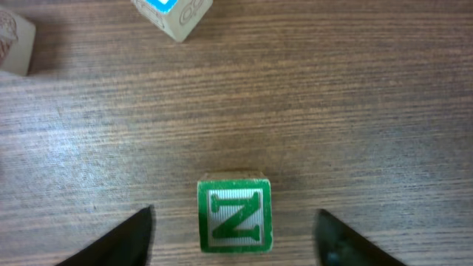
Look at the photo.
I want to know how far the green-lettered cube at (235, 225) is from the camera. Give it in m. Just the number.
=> 0.093
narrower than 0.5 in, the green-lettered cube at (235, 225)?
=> No
